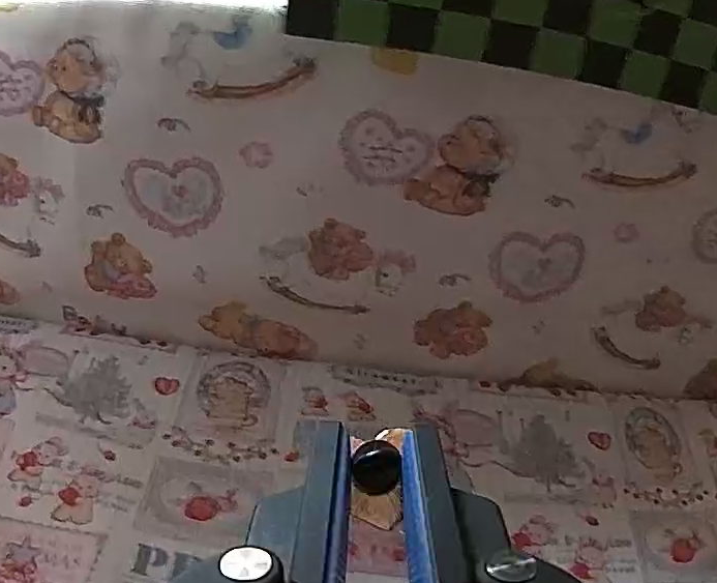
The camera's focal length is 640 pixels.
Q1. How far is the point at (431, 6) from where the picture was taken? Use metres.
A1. 0.148

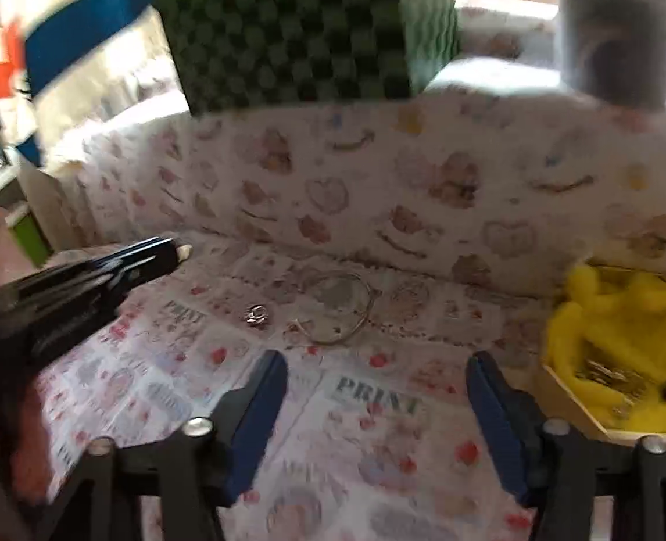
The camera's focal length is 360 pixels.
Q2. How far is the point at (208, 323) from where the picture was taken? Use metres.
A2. 0.265

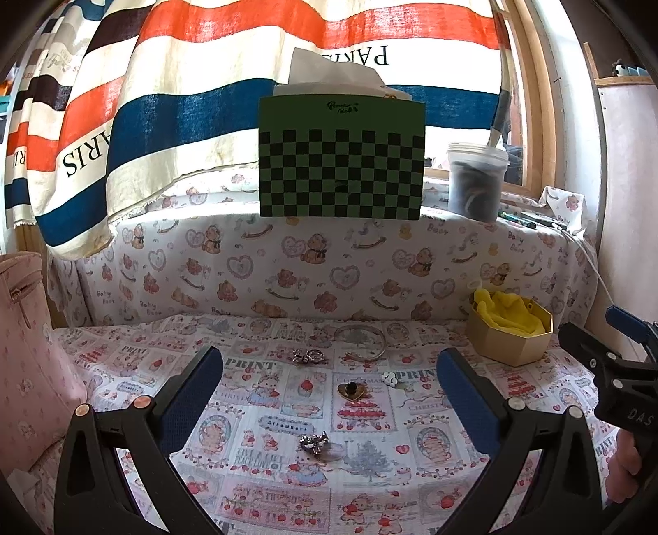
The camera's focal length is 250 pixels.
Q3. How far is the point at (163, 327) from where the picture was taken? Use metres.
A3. 0.302

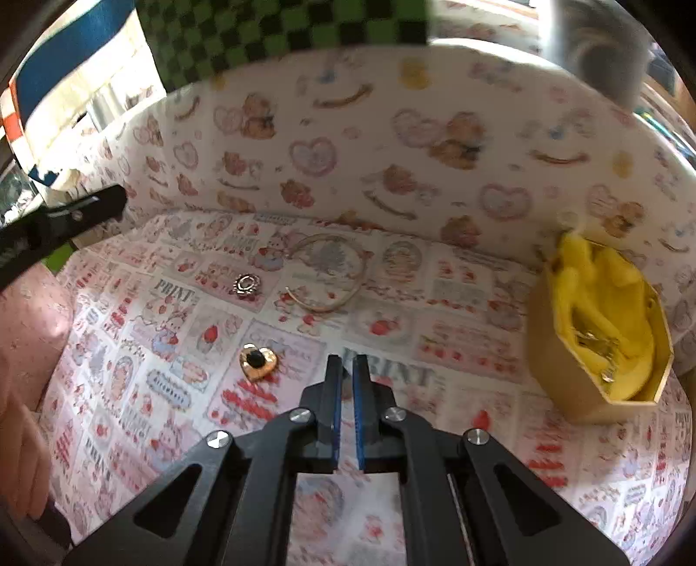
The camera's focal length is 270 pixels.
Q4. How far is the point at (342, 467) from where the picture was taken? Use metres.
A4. 0.114

